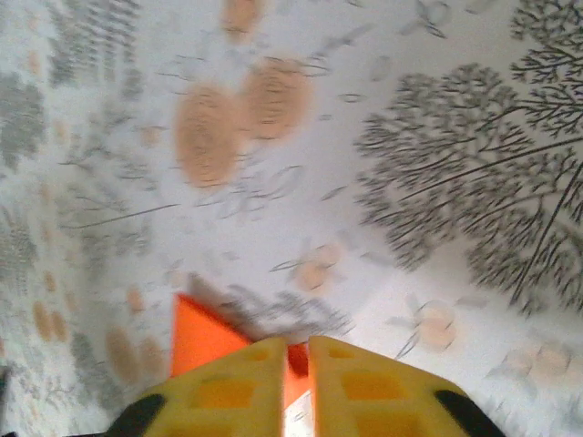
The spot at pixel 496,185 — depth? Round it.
4 inches
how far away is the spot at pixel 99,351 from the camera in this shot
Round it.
10 inches
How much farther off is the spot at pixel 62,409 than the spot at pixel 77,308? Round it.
2 inches
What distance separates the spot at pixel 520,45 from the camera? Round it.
3 inches
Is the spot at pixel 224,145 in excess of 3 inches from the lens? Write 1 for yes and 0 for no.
1
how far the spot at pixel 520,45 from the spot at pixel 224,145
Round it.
4 inches
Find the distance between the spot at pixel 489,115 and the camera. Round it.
4 inches
